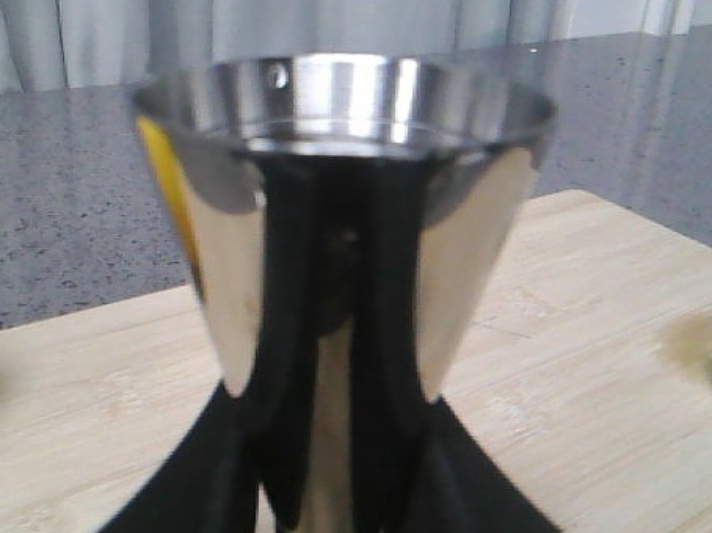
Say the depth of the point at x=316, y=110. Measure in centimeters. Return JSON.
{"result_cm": 10}

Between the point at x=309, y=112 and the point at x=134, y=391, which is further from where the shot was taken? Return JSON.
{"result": "point at x=134, y=391"}

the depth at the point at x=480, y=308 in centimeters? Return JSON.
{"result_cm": 27}

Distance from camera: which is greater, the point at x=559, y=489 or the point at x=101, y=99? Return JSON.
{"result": "point at x=101, y=99"}

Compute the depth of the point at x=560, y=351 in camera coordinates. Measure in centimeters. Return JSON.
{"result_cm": 25}

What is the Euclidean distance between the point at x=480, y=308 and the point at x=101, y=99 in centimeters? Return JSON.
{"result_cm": 34}

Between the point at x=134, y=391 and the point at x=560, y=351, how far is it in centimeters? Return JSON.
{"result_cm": 13}

